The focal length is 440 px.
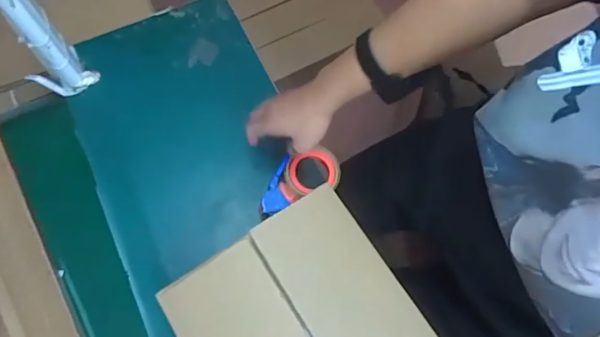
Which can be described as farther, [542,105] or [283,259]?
[283,259]

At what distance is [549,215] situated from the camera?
0.353 meters

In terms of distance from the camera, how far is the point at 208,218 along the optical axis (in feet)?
2.321

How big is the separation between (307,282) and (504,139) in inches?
10.43

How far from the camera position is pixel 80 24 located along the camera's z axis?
943mm

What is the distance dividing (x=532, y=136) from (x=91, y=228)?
69.0 centimetres

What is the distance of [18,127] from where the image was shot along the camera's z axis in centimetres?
72.9

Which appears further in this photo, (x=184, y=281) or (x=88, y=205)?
(x=88, y=205)

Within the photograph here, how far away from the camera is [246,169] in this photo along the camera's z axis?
737mm

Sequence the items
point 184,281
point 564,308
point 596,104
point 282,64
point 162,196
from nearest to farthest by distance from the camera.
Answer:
point 596,104, point 564,308, point 184,281, point 162,196, point 282,64

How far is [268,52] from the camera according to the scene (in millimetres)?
1350

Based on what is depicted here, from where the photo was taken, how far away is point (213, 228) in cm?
70.6

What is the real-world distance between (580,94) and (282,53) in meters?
1.124

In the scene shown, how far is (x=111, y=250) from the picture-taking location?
0.756 metres

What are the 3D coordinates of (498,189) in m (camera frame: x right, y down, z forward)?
(0.168, 0.017, 0.395)

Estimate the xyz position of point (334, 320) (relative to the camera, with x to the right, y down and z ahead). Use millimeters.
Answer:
(36, 167, 509)

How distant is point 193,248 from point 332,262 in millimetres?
265

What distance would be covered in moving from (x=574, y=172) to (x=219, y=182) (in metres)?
0.515

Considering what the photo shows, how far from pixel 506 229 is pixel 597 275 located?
0.087 metres

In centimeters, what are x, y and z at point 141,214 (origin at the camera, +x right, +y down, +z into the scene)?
(-25.3, 7.2, 68.8)

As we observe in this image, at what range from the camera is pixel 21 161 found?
72.1 centimetres

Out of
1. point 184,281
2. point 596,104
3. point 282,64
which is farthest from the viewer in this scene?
point 282,64
